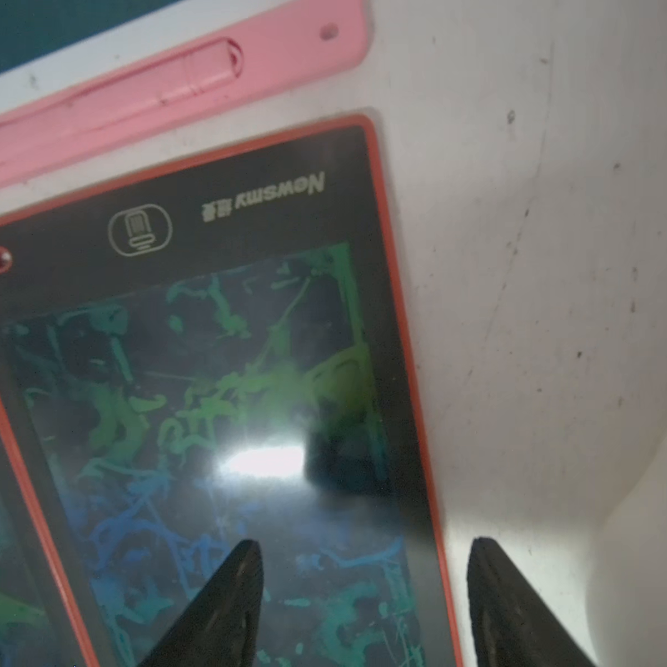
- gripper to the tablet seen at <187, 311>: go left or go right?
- left
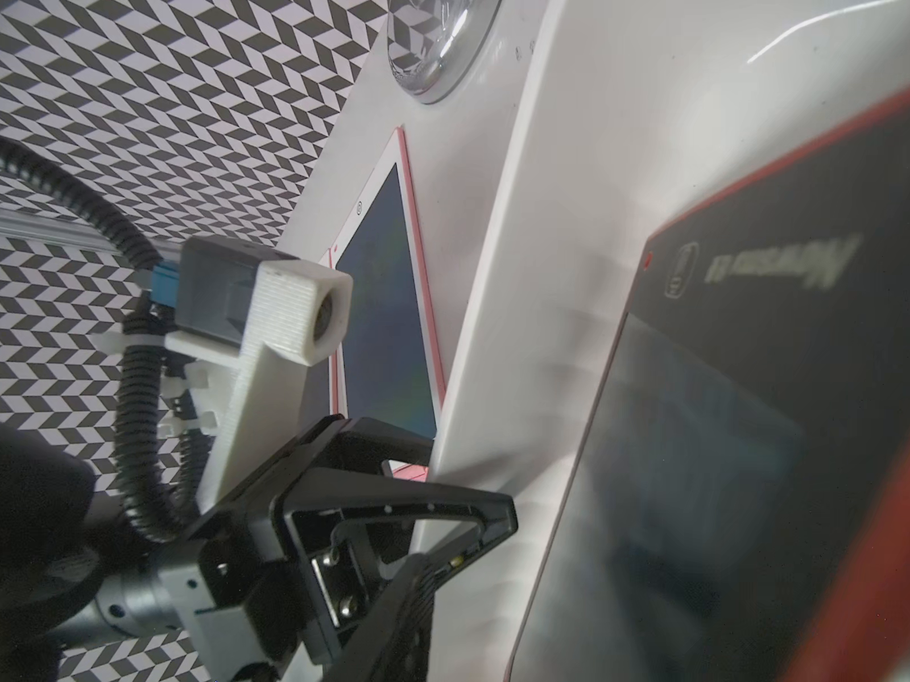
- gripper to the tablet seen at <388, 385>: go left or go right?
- left
